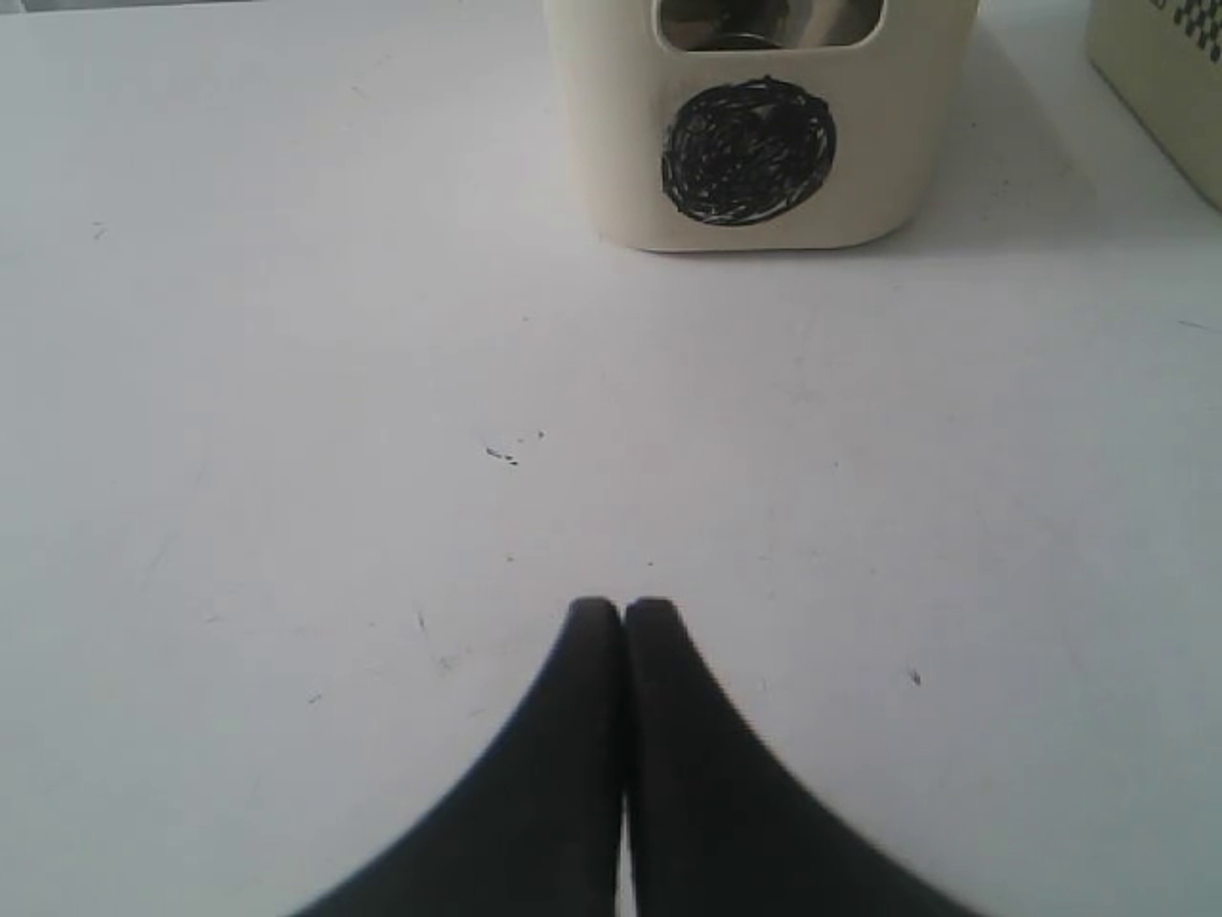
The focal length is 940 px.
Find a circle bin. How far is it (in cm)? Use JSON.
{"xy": [736, 123], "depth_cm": 34.9}
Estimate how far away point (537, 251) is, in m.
0.41
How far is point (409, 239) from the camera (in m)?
0.42
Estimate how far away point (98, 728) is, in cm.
24.8
